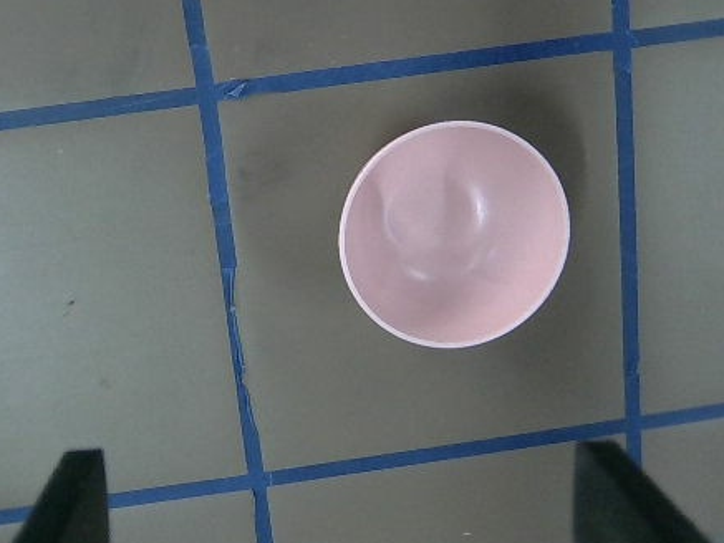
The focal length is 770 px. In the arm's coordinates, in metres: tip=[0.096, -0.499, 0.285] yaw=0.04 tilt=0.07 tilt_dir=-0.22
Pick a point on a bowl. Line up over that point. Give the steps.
Bowl: pixel (453, 237)
Going straight down, the gripper lands at: (271, 228)
Offset right in the image ~ 0.105 m
Offset up in the image ~ -0.008 m
Image right, in the arm's axes = (cos(yaw), sin(yaw)) = (cos(0.04), sin(0.04)) = (0.999, 0.040)
Image up, in the arm's axes = (-sin(yaw), cos(yaw)) = (-0.040, 0.999)
Move = offset right * image right + offset up * image up = 0.105 * (0.999, 0.040) + (-0.008) * (-0.040, 0.999) = (0.105, -0.004) m
Target = tip + move = (0.096, -0.499) + (0.105, -0.004) = (0.201, -0.503) m
Distance to move = sqrt(0.105**2 + (-0.004)**2) = 0.105 m
Lined up before the move (within 0.02 m)? 0.105 >= 0.02, so no
